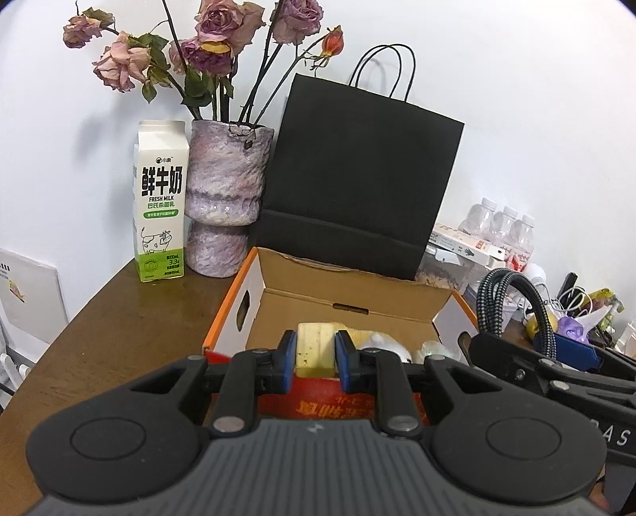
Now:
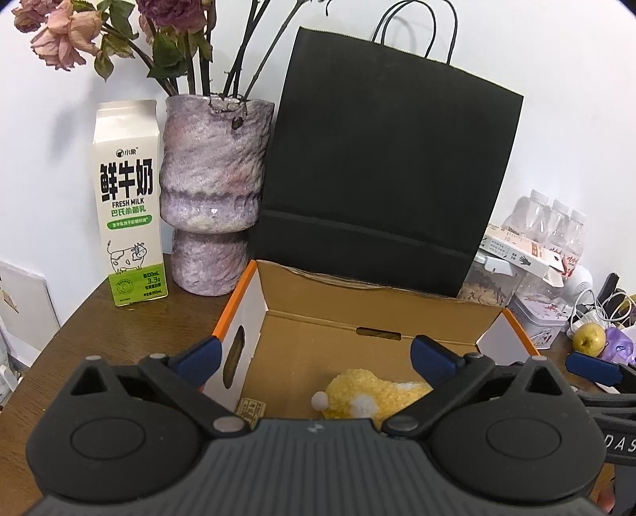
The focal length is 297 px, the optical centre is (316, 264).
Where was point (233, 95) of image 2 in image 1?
[246, 123]
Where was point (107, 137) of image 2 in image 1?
[149, 146]
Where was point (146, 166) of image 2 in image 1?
[177, 171]
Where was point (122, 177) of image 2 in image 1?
[159, 178]
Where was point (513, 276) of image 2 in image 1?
[461, 265]
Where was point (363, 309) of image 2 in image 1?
[338, 288]
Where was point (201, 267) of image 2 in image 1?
[212, 253]
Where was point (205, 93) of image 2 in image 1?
[224, 120]
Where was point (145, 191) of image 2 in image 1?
[175, 191]
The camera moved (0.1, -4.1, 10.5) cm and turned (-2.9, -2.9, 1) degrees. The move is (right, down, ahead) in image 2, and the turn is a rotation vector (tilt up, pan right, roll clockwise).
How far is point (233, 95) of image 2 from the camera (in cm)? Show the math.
Match in image 1: (246, 123)
Lens distortion: too large to triangulate
Depth ≈ 24.7 cm
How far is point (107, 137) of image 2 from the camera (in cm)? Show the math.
Match in image 1: (149, 146)
Lens distortion: too large to triangulate
Depth ≈ 21.5 cm
